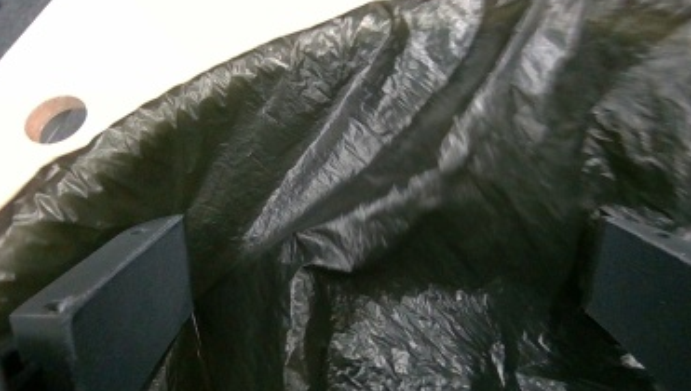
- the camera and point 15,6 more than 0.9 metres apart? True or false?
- True.
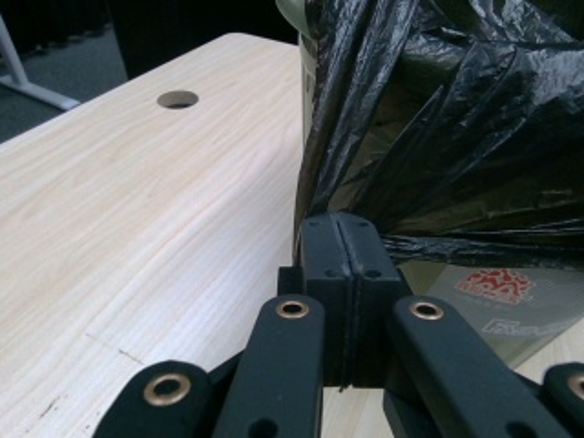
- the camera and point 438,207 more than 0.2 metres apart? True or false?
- False.
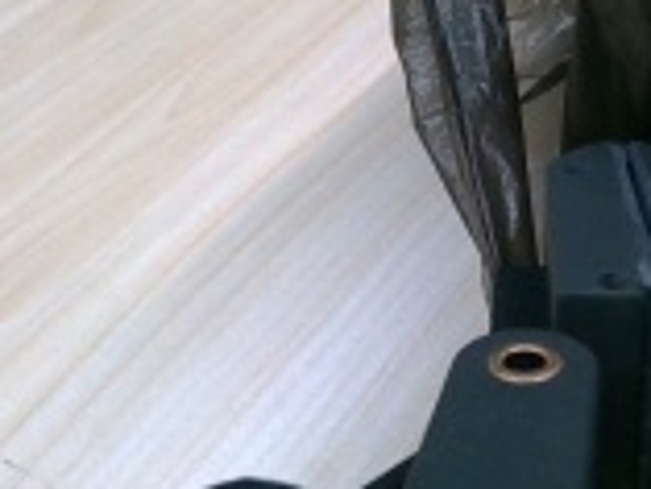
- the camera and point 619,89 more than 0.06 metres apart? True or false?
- True.
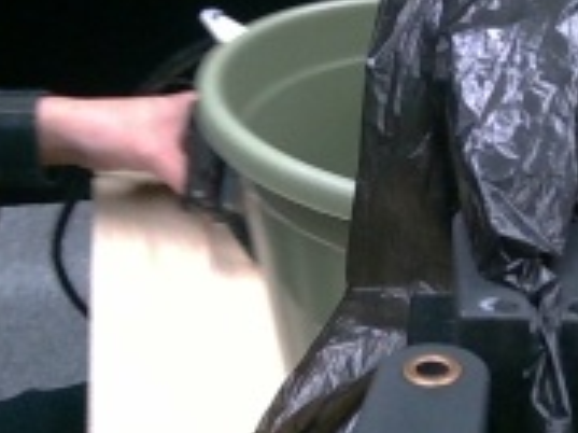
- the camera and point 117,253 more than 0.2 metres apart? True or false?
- True.
